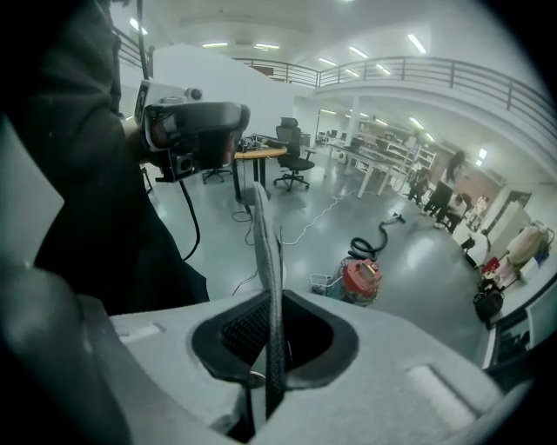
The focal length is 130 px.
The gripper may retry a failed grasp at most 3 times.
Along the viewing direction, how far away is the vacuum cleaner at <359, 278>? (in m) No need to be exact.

0.6 m.

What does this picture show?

A fisheye view of a bright, open office or workshop with desks, chairs, equipment on a shiny grey floor, and people off to the right.

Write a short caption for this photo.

A wide-angle look across a large white workspace from a gripper-mounted camera.

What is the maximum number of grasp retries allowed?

3 retries

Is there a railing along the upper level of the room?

Yes, there is.

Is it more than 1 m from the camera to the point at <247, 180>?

Yes.

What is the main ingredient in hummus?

Chickpeas

